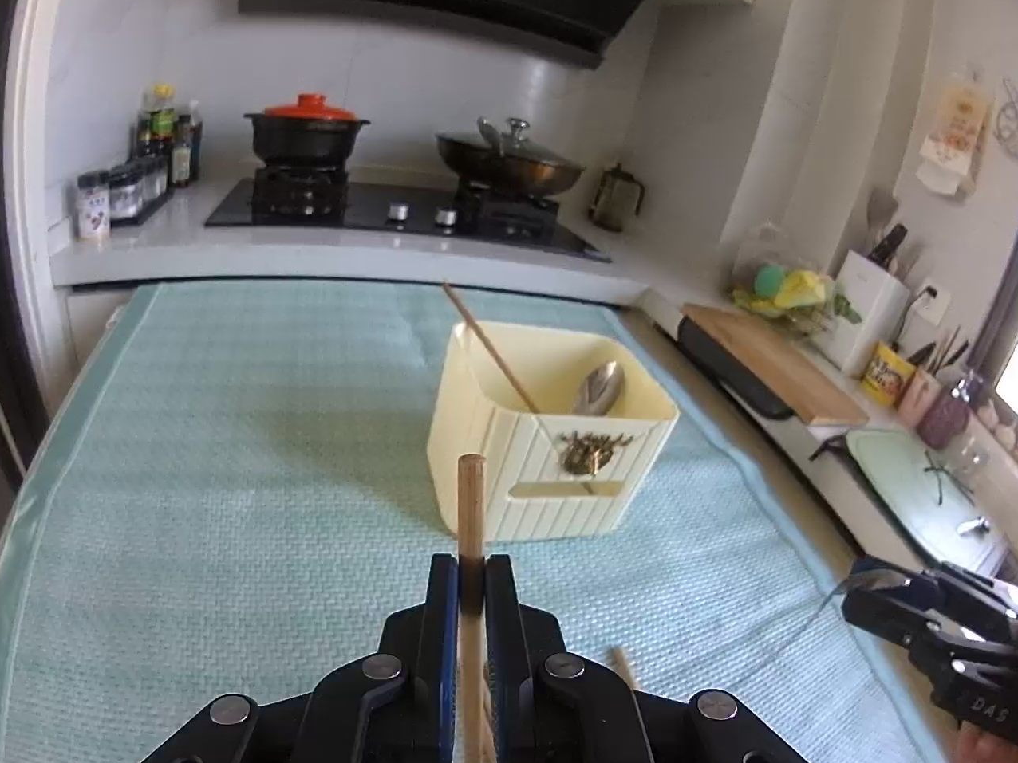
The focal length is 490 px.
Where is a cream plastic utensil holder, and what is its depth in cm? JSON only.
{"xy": [534, 497], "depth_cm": 35.1}
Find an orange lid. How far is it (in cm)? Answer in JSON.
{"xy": [308, 104], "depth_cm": 71.6}
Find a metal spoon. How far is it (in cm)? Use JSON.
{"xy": [600, 389], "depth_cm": 41.6}
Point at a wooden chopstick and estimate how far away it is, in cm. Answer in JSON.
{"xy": [471, 465], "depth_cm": 13.8}
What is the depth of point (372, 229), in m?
0.740
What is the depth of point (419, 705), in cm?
7.4
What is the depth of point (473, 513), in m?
0.139
